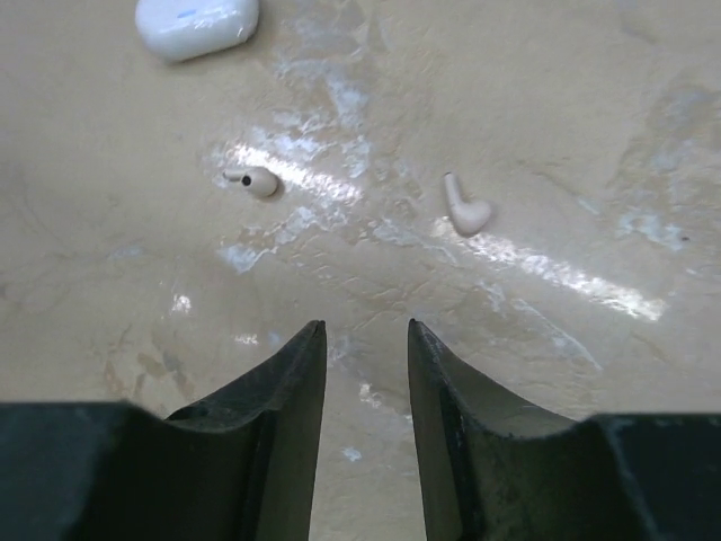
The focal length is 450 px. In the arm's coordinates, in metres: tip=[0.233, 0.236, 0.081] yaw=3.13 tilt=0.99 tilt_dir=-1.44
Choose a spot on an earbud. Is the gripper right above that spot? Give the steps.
Earbud: pixel (259, 180)
Where the gripper would land: (396, 328)
Offset right in the image ~ -0.066 m
Offset up in the image ~ 0.073 m
Image right, in the arm's axes = (cos(yaw), sin(yaw)) = (cos(3.13), sin(3.13)) = (-1.000, 0.012)
Image up, in the arm's axes = (-sin(yaw), cos(yaw)) = (-0.012, -1.000)
Move = offset right * image right + offset up * image up = -0.066 * (-1.000, 0.012) + 0.073 * (-0.012, -1.000) = (0.065, -0.074) m
Goal = tip + move = (0.233, 0.236) + (0.065, -0.074) = (0.298, 0.162) m
Length of the move = sqrt(0.065**2 + (-0.074)**2) = 0.098 m
Lined up (within 0.02 m)? 0.098 >= 0.02, so no
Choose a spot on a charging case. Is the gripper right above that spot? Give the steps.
Charging case: pixel (178, 28)
Where the gripper would land: (396, 328)
Offset right in the image ~ -0.108 m
Offset up in the image ~ 0.153 m
Image right, in the arm's axes = (cos(yaw), sin(yaw)) = (cos(3.13), sin(3.13)) = (-1.000, 0.012)
Image up, in the arm's axes = (-sin(yaw), cos(yaw)) = (-0.012, -1.000)
Move = offset right * image right + offset up * image up = -0.108 * (-1.000, 0.012) + 0.153 * (-0.012, -1.000) = (0.106, -0.154) m
Goal = tip + move = (0.233, 0.236) + (0.106, -0.154) = (0.339, 0.082) m
Length of the move = sqrt(0.106**2 + (-0.154)**2) = 0.187 m
Lined up (within 0.02 m)? 0.187 >= 0.02, so no
